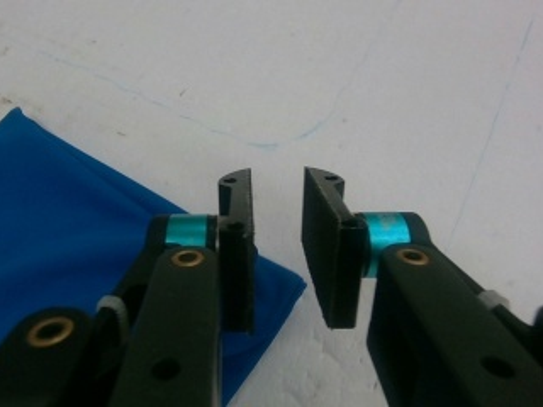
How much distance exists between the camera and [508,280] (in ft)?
0.491

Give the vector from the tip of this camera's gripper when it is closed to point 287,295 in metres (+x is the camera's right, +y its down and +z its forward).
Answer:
(0.007, 0.029, 0.031)

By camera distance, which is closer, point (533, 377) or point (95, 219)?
point (533, 377)

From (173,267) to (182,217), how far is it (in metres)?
0.022

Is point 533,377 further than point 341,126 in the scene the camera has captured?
No

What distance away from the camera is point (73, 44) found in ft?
0.711

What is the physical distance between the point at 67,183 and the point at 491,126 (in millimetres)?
202

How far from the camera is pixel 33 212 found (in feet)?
0.515

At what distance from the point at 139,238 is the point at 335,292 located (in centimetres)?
9.2

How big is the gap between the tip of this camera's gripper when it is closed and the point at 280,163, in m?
0.067

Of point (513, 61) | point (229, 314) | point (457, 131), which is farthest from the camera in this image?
point (513, 61)

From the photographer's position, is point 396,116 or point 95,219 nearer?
point 95,219

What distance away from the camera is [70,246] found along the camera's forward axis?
0.150 meters

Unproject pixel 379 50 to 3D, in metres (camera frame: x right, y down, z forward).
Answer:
(0.060, -0.086, 0.211)

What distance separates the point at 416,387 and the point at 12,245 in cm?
16.4

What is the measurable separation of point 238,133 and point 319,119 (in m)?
0.041

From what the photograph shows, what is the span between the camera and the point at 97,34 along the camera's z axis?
22.1 cm

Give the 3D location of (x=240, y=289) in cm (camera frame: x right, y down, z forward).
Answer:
(-0.7, 1.9, 8.2)

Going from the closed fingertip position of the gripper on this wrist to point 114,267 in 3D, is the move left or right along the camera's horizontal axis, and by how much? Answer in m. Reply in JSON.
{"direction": "left", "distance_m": 0.063}

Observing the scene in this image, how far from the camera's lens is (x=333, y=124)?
18.6cm

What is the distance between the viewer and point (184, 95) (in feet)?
0.642

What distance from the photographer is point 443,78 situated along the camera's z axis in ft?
0.656

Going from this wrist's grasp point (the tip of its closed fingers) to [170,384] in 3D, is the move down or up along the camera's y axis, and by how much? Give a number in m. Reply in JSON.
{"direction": "down", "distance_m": 0.017}

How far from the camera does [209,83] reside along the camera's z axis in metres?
0.200

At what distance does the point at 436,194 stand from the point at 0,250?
0.192 meters

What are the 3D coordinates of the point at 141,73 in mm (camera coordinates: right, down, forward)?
(-74, -74, 204)

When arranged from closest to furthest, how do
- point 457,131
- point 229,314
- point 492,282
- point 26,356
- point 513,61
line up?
point 26,356 → point 229,314 → point 492,282 → point 457,131 → point 513,61
